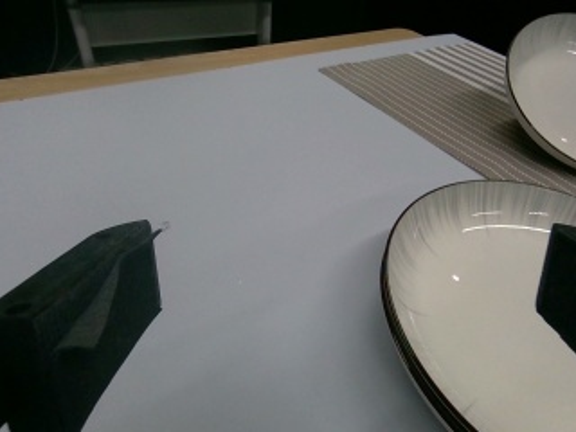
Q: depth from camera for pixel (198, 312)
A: 0.207 m, roughly.
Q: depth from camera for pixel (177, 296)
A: 0.213 m, roughly.
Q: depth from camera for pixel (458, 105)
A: 0.412 m, roughly.
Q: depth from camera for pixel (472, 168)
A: 0.327 m, roughly.
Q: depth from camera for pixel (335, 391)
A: 0.181 m, roughly.
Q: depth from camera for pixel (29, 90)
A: 0.384 m, roughly.
